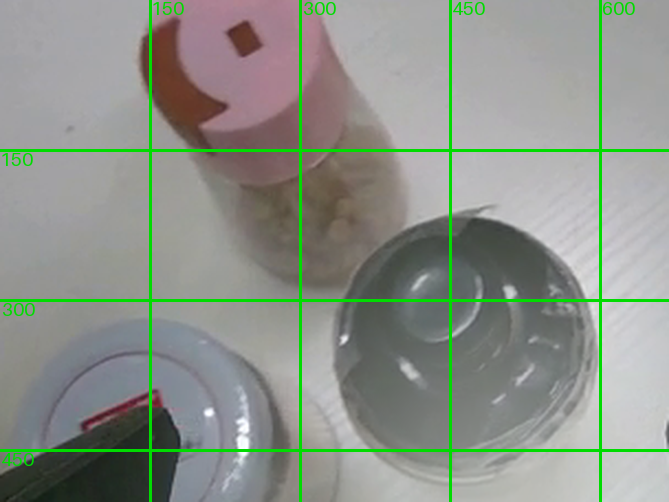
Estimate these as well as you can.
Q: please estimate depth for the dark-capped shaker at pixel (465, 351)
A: 0.172 metres
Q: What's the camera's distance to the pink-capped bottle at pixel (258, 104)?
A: 0.215 metres
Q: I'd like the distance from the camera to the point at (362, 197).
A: 0.273 metres
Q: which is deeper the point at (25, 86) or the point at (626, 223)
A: the point at (25, 86)
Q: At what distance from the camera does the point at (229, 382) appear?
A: 0.208 metres
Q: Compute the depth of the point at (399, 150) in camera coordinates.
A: 0.321 metres
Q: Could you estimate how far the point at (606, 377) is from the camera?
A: 0.281 metres
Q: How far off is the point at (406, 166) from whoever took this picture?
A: 0.319 metres
